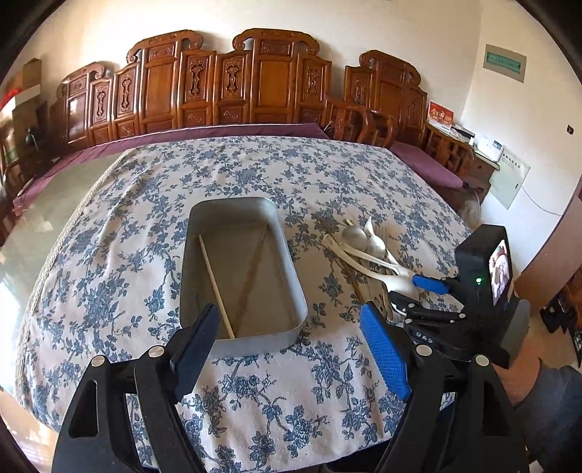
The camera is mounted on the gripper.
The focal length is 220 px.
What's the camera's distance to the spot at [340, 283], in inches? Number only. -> 11.8
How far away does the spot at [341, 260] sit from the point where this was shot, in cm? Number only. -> 33.0
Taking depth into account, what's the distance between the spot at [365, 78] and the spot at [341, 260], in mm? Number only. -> 1452
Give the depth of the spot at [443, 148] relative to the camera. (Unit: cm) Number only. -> 115.8
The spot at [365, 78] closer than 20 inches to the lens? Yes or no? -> No
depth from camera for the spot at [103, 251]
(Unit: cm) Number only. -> 27.7
